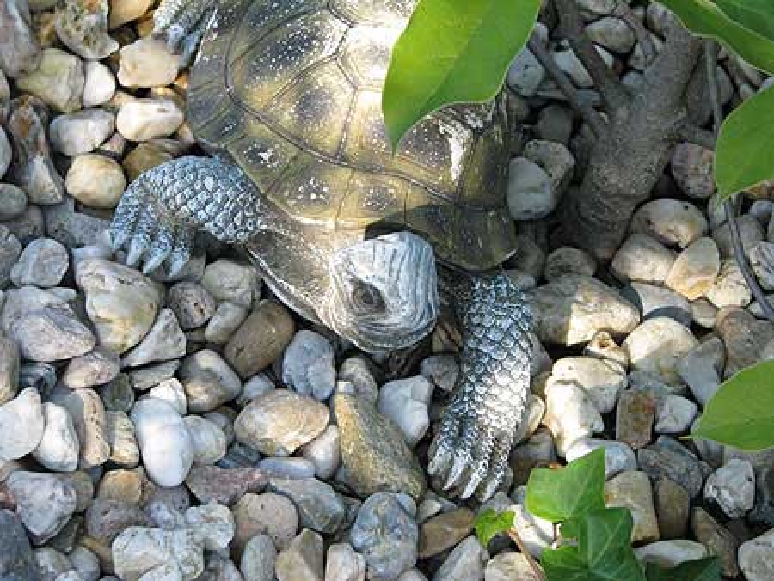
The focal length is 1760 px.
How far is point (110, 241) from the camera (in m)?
0.788
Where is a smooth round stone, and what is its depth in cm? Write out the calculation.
Pixel: (281, 421)
Opposite edges: (234, 430), (327, 413)
Apparent size = √((327 - 234)² + (430 - 413)²) = 95 px
Actual size ≈ 4.0 cm
Depth = focal length · actual size / apparent size = 1760 · 4.0 / 95 = 74.1 cm
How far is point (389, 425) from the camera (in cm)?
75.6
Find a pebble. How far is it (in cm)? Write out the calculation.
Pixel: (374, 451)
Opposite edges: (336, 394), (415, 497)
Apparent size = √((415 - 336)² + (497 - 394)²) = 130 px
Actual size ≈ 5.5 cm
Depth = focal length · actual size / apparent size = 1760 · 5.5 / 130 = 74.5 cm
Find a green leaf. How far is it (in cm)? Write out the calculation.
Pixel: (568, 489)
Opposite edges: (527, 507), (604, 471)
Apparent size = √((604 - 527)² + (507 - 471)²) = 85 px
Actual size ≈ 3.1 cm
Depth = focal length · actual size / apparent size = 1760 · 3.1 / 85 = 64.2 cm
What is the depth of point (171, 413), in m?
0.733
